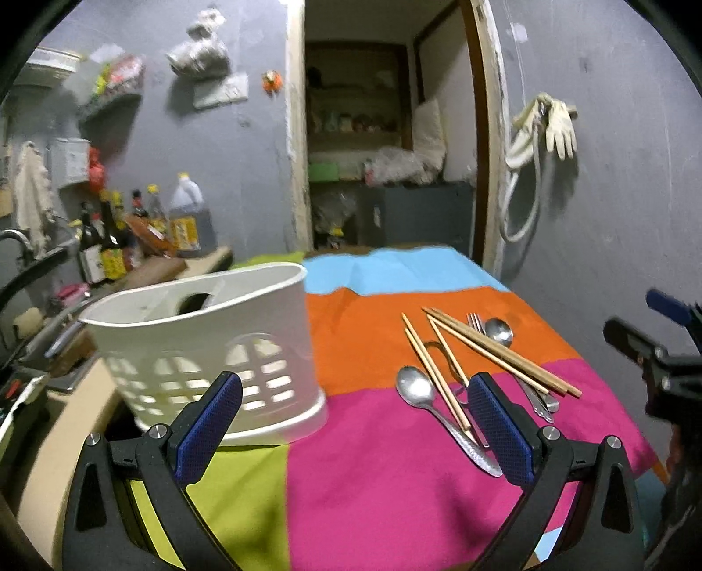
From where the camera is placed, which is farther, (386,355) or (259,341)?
(386,355)

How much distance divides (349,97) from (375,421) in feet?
7.161

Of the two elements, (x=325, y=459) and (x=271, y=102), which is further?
(x=271, y=102)

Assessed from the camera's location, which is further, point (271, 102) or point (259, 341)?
point (271, 102)

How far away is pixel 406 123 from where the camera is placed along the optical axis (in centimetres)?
171.5

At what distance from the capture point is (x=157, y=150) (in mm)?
589

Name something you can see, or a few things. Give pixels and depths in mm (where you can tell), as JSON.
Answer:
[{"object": "fork", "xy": [473, 318], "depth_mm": 327}, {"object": "white slotted utensil holder", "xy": [211, 351], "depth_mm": 142}, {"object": "counter", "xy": [52, 422]}]

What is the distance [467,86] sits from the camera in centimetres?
98.7

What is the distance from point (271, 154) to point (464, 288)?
0.639 metres

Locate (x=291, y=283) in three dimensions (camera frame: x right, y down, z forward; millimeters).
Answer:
(-35, -7, 156)

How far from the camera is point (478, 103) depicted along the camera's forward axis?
2.522ft

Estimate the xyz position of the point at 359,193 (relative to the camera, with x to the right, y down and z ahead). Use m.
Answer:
(0.039, -0.603, 1.501)

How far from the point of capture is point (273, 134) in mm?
657

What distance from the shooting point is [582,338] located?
623 mm

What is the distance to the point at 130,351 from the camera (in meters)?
0.128

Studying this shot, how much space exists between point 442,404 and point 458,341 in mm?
102

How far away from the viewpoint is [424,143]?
4.991ft

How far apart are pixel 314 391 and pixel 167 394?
114 mm
